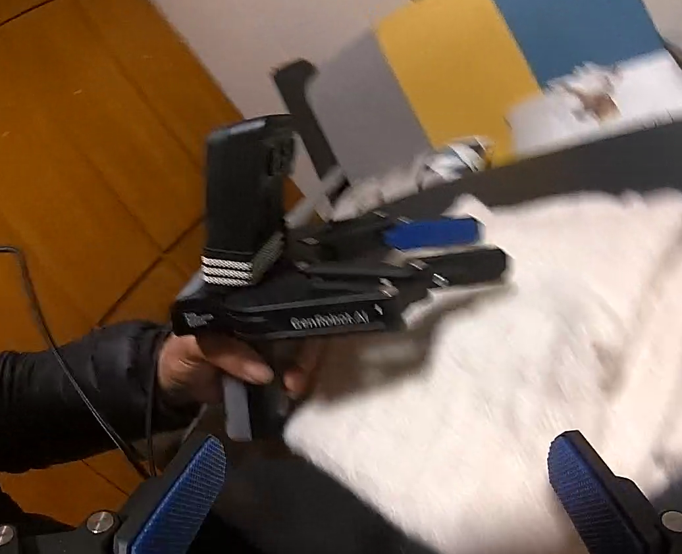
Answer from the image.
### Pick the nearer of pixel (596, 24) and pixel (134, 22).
The nearer one is pixel (596, 24).

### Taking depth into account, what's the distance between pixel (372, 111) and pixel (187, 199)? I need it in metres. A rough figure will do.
They're about 0.9 m apart.

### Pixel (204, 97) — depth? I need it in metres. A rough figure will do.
The camera is 1.8 m from pixel (204, 97).

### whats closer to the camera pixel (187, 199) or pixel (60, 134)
It's pixel (60, 134).

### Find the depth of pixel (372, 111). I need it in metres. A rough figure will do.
That's 1.3 m.

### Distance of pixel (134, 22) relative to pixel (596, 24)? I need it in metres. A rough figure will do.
Roughly 1.9 m in a straight line.

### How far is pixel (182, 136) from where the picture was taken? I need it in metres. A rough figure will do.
1.7 m, roughly.

